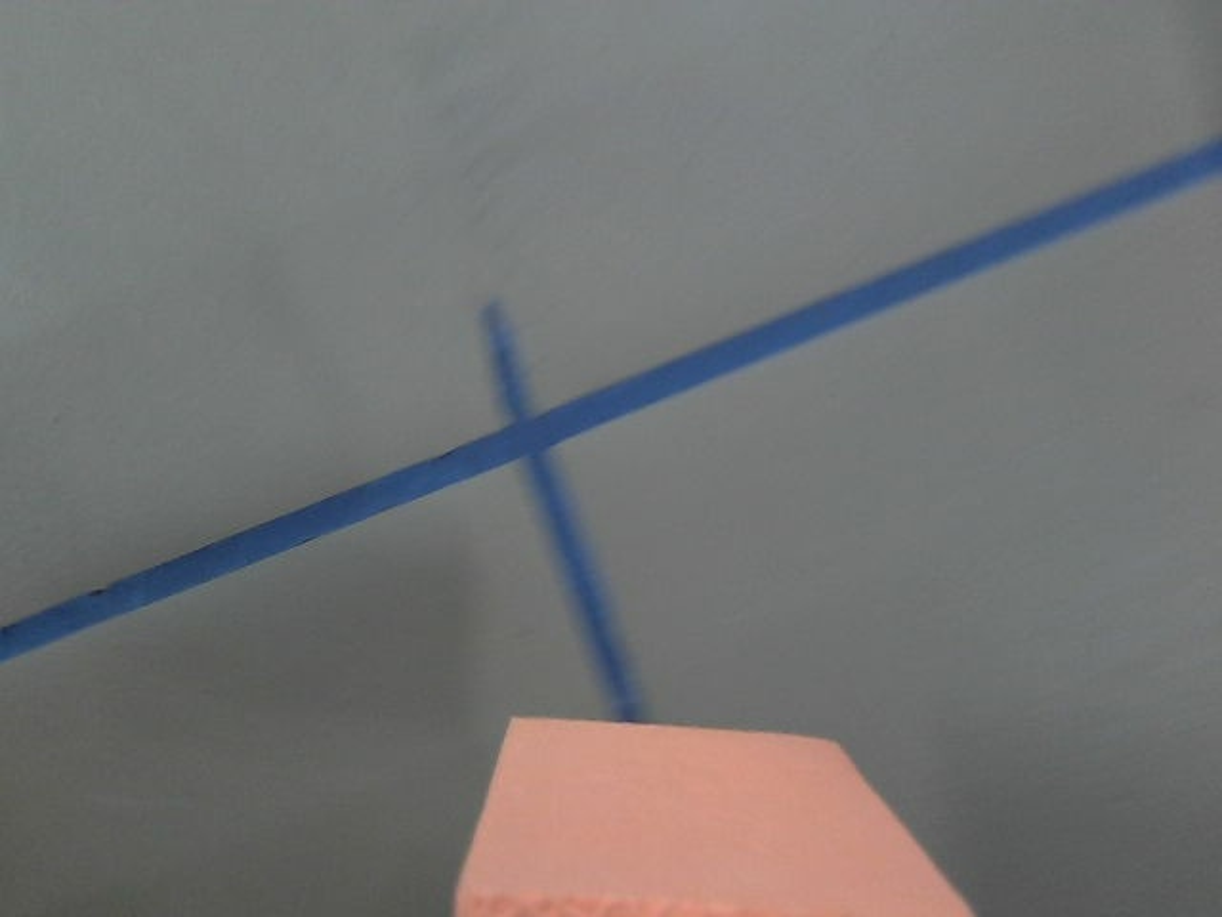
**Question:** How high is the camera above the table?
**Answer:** about 24.5 centimeters

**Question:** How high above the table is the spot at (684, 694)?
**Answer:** about 0.0 centimeters

